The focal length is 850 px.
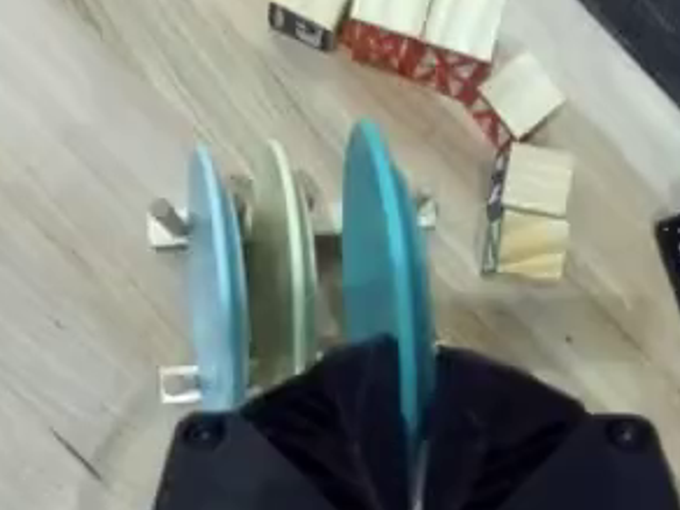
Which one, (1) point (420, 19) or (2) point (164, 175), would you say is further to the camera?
(2) point (164, 175)

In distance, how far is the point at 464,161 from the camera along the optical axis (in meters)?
0.404

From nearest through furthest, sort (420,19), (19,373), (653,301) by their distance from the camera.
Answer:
(420,19)
(19,373)
(653,301)

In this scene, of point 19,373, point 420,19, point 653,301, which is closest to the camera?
point 420,19

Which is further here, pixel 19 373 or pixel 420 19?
pixel 19 373

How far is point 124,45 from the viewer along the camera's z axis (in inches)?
15.64

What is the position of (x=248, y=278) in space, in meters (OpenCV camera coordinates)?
(-0.035, 0.009, 0.336)

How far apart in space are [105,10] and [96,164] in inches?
2.74

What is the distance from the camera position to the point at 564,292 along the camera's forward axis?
0.400 metres

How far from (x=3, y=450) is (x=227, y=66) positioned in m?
0.196

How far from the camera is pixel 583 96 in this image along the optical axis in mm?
411

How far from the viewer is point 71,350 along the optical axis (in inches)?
15.00

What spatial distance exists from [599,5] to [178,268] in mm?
1138

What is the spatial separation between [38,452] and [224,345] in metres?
0.139

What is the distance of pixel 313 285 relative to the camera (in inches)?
10.82

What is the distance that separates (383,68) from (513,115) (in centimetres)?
6.6

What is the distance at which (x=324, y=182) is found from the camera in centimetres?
39.7

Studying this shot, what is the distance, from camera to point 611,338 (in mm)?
400

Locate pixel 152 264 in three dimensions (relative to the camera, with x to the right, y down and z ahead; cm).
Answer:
(-8.3, 0.5, 38.8)

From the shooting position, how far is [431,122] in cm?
40.4

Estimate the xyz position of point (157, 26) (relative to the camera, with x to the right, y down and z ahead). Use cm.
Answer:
(-8.1, -10.2, 39.9)

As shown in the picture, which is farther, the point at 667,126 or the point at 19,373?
the point at 667,126

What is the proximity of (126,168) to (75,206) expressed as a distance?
0.028 m
